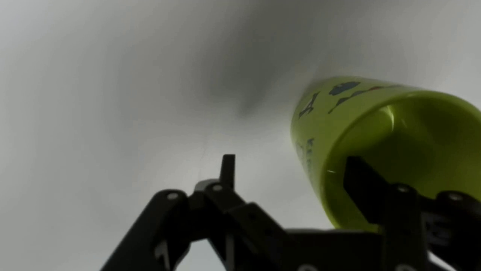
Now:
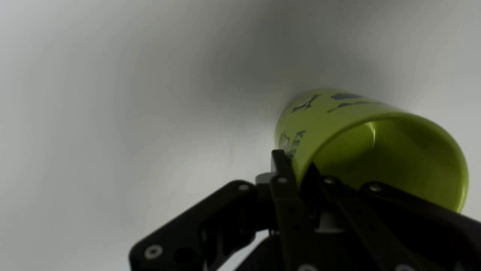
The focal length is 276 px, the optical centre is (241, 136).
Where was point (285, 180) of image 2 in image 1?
on the gripper
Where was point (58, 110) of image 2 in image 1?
[23, 98]
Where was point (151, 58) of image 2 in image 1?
[119, 42]
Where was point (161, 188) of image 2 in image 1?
[134, 178]
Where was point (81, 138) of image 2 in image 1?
[49, 127]
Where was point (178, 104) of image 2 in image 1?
[149, 91]
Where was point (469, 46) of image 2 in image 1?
[443, 29]
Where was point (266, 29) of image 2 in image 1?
[237, 11]
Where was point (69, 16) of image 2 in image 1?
out of view
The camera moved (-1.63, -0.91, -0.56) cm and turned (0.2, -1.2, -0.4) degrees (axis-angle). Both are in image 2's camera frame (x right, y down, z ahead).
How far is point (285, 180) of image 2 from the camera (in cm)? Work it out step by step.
In image 1: it moves with the camera, so can't triangulate
Depth by eye ≈ 12.9 cm
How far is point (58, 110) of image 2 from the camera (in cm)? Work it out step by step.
In image 1: (23, 98)
Lens distortion: small
With the camera's turn undone = (23, 98) rotated by (-0.2, 1.2, 0.4) degrees = (33, 98)
Disparity in x = 33 - 58 = -25 px
Pixels from centre = 33 - 241 = -208 px
Depth = (focal length × move right - pixels from centre × move ahead) / disparity = (276 × (-1.63) - (-208) × (-0.56)) / (-25) = (-449.88 - 116.48) / (-25) = -566.36 / (-25) = 22.7 cm
